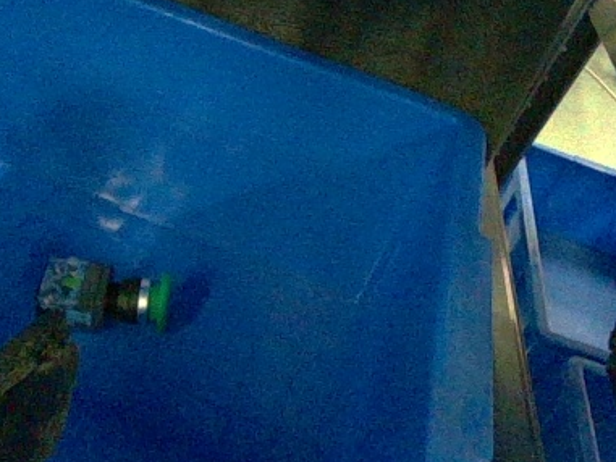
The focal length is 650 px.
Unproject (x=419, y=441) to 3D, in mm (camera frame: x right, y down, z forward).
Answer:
(36, 69, 218)

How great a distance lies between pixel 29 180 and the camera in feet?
1.522

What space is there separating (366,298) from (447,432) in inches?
8.82

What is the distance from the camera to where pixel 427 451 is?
0.208 meters

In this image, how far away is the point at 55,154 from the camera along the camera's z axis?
1.479 ft

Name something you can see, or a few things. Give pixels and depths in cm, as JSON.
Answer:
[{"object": "green button", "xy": [105, 294], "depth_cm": 39.1}]

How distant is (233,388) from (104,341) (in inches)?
3.26

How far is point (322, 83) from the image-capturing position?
36.7 centimetres

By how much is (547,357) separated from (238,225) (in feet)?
1.570

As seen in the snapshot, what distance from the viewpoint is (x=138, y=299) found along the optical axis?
0.392m

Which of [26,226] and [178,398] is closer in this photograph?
[178,398]

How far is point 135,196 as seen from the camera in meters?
0.454

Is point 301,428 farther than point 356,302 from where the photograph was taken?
No

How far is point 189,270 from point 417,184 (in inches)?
6.49

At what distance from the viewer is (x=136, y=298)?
39.3cm

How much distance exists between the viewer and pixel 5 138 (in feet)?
1.488

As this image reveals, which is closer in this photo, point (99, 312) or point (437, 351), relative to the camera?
point (437, 351)

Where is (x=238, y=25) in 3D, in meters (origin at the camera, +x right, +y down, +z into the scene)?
(-0.041, -0.122, 0.375)
